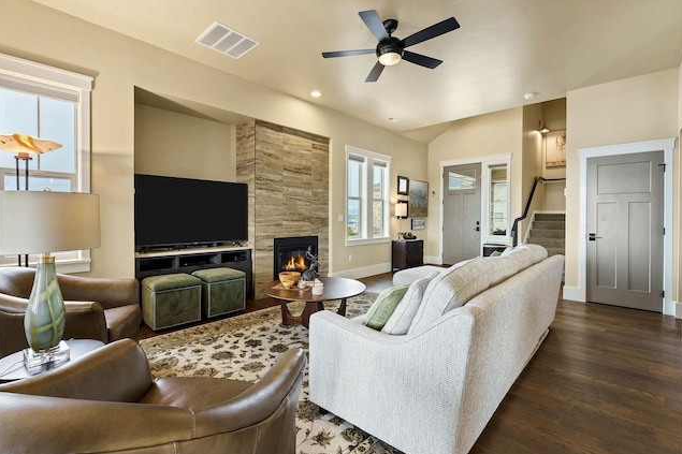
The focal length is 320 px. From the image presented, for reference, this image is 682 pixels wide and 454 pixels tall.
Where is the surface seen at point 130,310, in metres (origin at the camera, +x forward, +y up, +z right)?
(2.44, -0.63, -1.59)

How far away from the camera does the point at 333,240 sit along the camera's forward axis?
5.72 m

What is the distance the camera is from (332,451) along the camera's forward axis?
1.64 meters

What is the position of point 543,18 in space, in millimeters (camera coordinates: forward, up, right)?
(3005, 1939, 1890)

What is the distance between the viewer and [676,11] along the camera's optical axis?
291cm

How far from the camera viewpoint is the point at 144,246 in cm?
373

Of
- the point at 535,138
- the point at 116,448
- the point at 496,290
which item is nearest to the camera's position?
the point at 116,448

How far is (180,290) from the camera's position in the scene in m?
3.43

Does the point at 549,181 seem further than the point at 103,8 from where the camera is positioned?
Yes

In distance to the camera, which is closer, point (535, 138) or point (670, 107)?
point (670, 107)

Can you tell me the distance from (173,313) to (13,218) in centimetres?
229

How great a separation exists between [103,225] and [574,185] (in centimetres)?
598

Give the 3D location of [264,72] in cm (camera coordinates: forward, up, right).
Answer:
(417, 199, -98)

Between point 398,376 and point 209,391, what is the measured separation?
838 millimetres

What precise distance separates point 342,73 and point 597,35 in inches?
108

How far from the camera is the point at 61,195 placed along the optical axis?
4.64 ft

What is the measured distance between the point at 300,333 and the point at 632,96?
17.1 ft

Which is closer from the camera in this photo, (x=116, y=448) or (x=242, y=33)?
(x=116, y=448)

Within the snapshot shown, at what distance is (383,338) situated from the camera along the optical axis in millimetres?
1589

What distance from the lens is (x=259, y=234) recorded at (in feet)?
15.3

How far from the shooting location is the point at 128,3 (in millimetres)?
2835

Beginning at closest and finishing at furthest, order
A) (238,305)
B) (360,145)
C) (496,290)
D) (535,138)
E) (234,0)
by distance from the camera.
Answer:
(496,290), (234,0), (238,305), (360,145), (535,138)

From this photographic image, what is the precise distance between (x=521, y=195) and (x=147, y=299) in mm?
6972
